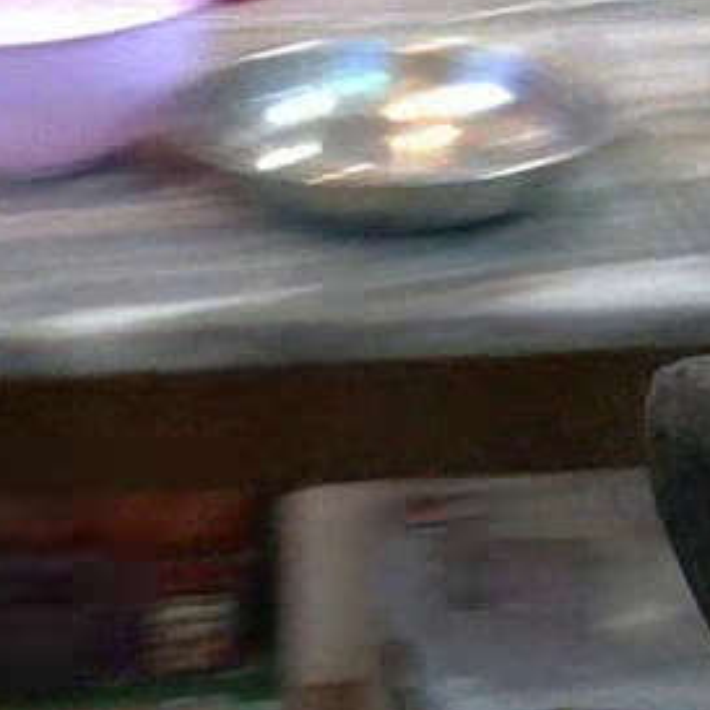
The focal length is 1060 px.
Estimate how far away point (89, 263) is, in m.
0.353
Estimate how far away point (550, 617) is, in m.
0.826
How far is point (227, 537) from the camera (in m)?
1.001
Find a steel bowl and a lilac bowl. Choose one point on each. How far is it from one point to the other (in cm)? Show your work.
Steel bowl: pixel (352, 131), depth ~ 42.2 cm
Lilac bowl: pixel (40, 63), depth ~ 35.4 cm
Difference in the image plane ~ 11.1 cm
Depth difference = 42.2 - 35.4 = 6.8 cm
Straight-line distance = sqrt(difference in the image plane**2 + depth difference**2) = sqrt(11.1**2 + 6.8**2) = 13.0 cm
